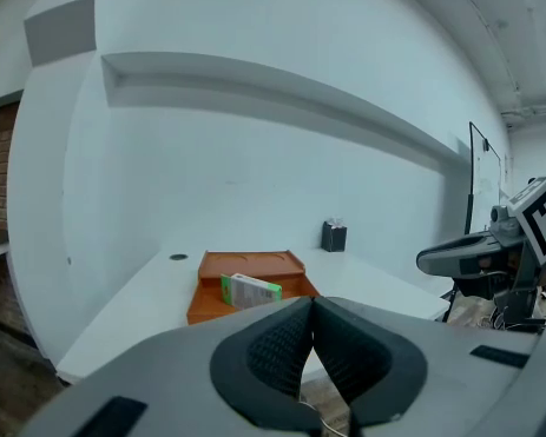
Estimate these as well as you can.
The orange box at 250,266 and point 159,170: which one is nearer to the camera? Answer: the orange box at 250,266
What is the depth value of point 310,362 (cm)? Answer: 25.7 centimetres
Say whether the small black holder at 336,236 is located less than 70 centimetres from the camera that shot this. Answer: no
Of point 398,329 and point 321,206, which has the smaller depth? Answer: point 398,329
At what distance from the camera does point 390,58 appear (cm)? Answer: 77.2 centimetres
